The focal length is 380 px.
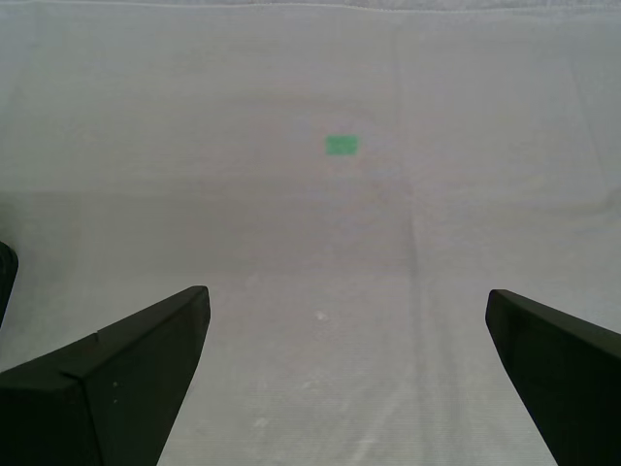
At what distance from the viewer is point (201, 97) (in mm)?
350

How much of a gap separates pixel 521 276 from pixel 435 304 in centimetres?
7.4

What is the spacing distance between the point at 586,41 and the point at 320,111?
0.932ft

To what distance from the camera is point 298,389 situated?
25.8cm

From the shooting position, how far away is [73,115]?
1.122ft

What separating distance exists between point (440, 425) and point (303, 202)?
193 millimetres

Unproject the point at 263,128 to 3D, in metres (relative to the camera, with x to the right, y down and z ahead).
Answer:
(-0.048, -0.096, 0.337)

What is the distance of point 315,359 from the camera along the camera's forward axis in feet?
0.872

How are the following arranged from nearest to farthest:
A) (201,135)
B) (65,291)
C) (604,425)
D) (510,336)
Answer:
(604,425), (510,336), (65,291), (201,135)

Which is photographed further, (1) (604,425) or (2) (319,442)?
(2) (319,442)

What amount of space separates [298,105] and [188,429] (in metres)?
0.278

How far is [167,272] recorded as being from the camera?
11.31 inches

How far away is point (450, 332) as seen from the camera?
276mm

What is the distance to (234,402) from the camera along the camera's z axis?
0.254 meters

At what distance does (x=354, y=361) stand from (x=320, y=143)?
185mm

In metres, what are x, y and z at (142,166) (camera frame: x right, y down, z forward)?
(-0.151, -0.059, 0.322)

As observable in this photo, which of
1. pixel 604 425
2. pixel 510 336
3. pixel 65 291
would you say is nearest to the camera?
pixel 604 425

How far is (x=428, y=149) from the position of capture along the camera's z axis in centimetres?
32.9

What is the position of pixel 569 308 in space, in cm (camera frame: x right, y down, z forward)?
(19.4, 5.7, 28.3)

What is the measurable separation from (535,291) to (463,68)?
0.727 ft

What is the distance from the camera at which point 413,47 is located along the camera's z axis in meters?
0.373

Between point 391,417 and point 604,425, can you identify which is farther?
point 391,417

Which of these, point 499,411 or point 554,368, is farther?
point 499,411
